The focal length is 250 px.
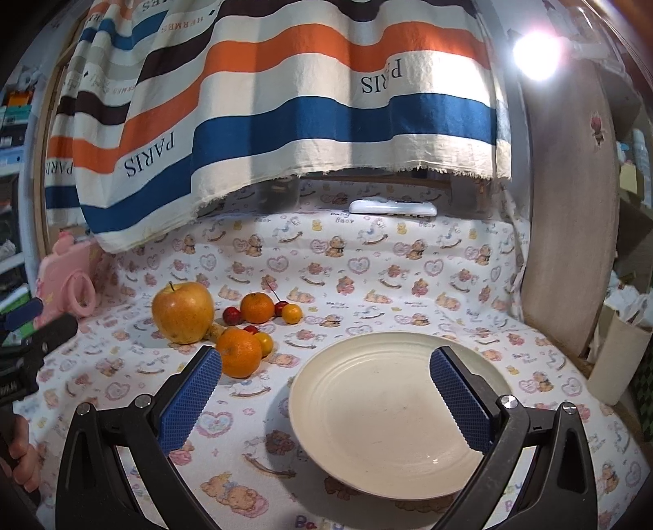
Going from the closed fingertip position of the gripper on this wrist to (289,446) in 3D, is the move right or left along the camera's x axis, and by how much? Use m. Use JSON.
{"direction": "left", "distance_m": 0.030}

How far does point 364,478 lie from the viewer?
0.128 m

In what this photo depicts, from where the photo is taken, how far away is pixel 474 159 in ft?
0.930

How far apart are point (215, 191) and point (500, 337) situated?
450 mm

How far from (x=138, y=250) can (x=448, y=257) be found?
23.61 inches

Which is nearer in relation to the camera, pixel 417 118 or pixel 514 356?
pixel 514 356

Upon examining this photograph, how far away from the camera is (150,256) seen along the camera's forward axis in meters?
0.411

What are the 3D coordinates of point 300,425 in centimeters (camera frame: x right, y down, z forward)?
(-1.9, 11.0, 15.8)

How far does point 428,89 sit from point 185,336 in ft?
1.521

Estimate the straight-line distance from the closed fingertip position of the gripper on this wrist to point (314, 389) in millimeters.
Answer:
102

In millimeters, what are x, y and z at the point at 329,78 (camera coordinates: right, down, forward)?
(5, -287, 283)

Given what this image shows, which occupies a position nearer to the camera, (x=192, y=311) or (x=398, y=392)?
(x=398, y=392)

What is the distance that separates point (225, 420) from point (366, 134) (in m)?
0.454

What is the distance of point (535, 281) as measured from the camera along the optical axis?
1.105 ft

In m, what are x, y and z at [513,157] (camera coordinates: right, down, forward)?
(0.365, -0.229, 0.349)

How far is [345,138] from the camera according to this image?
0.365 meters

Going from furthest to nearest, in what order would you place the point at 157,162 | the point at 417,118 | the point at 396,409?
the point at 157,162
the point at 417,118
the point at 396,409

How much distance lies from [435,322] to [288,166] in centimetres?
30.4

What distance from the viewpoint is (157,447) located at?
0.042 m

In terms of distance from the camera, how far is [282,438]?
0.550ft

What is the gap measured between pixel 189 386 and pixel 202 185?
0.285m

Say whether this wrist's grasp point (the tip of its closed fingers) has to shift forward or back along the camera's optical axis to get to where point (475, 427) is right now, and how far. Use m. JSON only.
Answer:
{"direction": "back", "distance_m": 0.068}

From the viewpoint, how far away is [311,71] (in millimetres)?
264

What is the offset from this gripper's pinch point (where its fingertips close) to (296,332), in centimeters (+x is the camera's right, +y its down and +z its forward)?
(-4.0, 4.1, 19.8)

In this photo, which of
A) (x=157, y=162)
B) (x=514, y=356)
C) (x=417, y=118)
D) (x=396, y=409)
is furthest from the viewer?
(x=157, y=162)

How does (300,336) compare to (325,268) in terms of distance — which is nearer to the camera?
(300,336)

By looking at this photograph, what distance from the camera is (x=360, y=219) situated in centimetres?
38.1
